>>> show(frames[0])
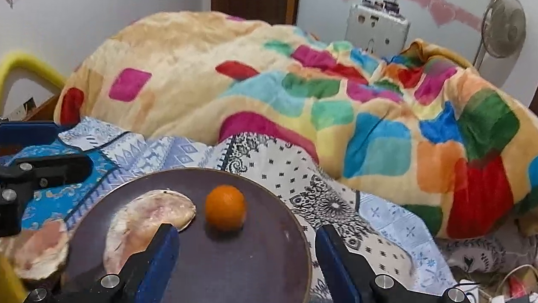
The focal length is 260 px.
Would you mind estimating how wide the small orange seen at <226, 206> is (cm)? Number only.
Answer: 3.4
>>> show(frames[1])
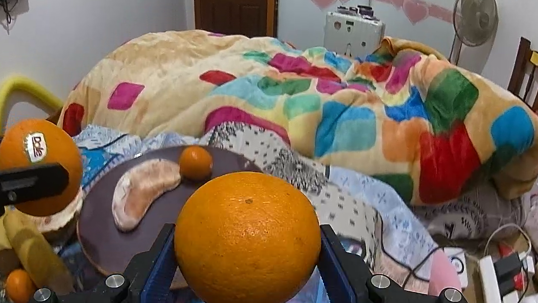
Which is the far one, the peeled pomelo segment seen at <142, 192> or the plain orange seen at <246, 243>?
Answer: peeled pomelo segment
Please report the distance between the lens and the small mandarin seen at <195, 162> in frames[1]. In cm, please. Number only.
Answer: 27.4
